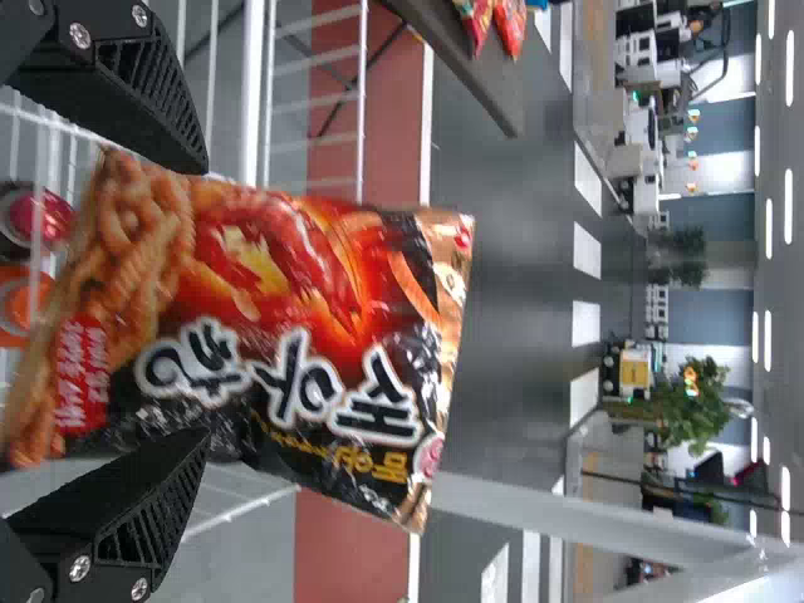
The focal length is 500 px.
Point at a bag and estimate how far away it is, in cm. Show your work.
Position in the image: (290, 327)
Edges: (218, 457), (262, 190)
Size in pixels = √((262 − 218)² + (457 − 190)²) = 271 px
Actual size ≈ 13.3 cm
Depth = focal length × actual size ÷ size in pixels = 500 × 13.3 ÷ 271 = 24.5 cm
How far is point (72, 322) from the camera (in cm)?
21.9
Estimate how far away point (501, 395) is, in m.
3.559
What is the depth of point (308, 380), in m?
0.234
